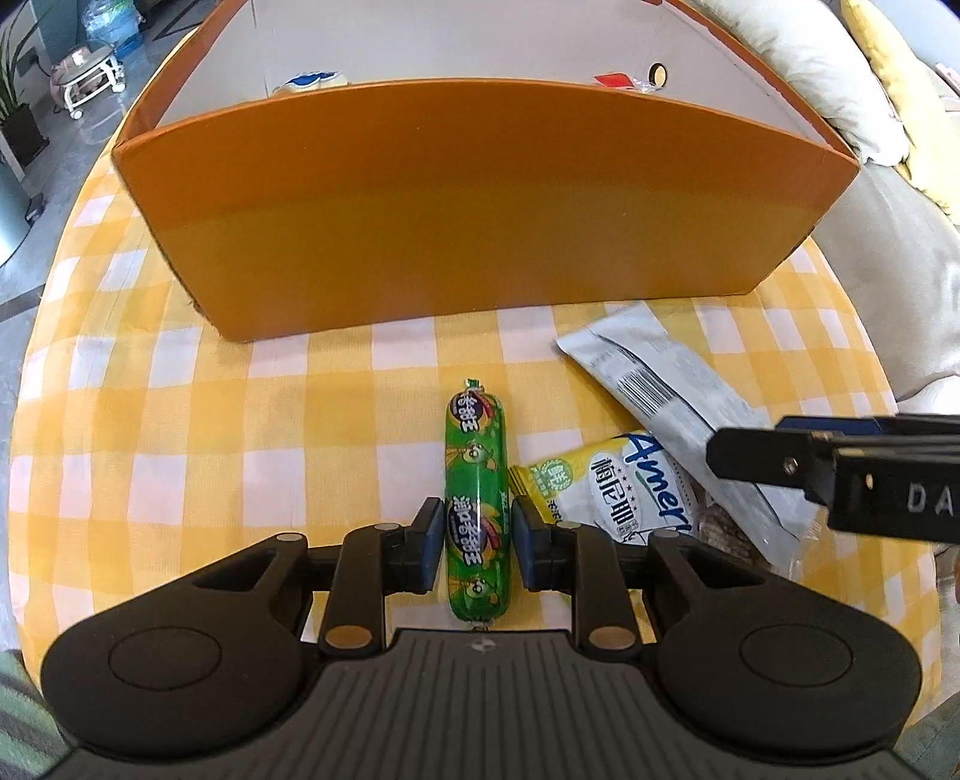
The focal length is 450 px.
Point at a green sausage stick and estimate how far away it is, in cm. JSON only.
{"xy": [478, 518], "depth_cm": 14.1}
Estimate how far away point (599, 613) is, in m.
0.068
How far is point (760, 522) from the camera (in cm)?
14.7
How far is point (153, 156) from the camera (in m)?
0.085
